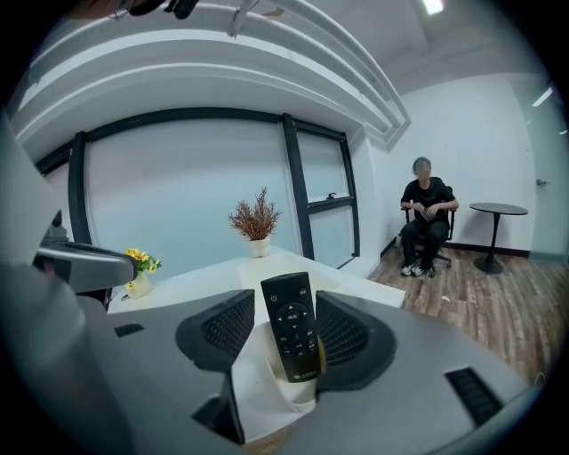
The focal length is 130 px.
the surface at <352, 269> depth estimate:
151 cm
more remote of the surface at <342, 144> and the surface at <176, 235>:
the surface at <342, 144>
black remote control (x, y):
<291, 321>
